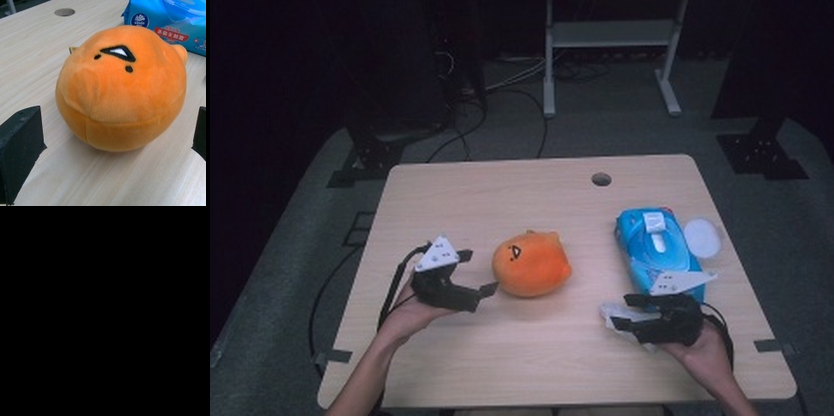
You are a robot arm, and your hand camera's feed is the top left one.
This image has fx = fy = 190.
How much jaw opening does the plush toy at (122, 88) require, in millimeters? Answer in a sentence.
The plush toy at (122, 88) is roughly 102 millimeters across.
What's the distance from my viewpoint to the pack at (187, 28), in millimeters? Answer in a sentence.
From the viewpoint of this photo, the pack at (187, 28) is 304 millimeters away.
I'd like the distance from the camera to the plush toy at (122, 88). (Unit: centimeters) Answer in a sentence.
The z-distance from the camera to the plush toy at (122, 88) is 12.6 centimeters.
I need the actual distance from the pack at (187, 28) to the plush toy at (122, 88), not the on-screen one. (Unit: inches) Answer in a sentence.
The distance from the pack at (187, 28) to the plush toy at (122, 88) is 9.7 inches.
